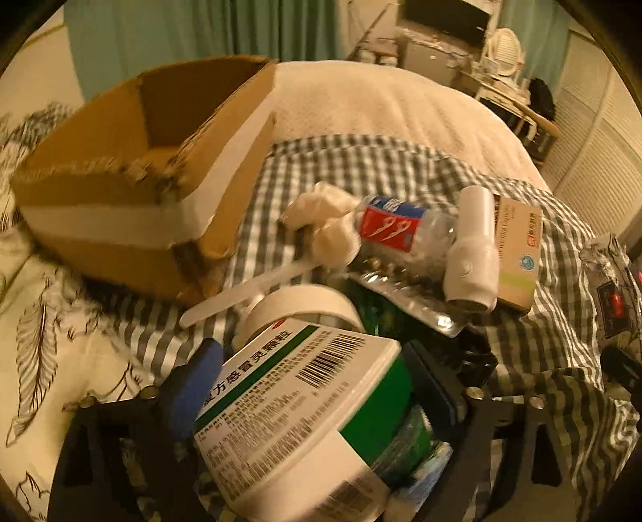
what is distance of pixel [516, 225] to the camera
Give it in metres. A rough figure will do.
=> 0.17 m
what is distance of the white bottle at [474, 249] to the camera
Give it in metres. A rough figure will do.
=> 0.15 m
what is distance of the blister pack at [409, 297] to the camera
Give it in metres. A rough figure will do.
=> 0.17 m
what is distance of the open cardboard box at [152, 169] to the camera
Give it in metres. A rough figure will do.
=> 0.08 m
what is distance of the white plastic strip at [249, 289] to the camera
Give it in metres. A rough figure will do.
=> 0.22 m
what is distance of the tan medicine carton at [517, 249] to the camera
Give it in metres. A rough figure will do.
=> 0.16 m
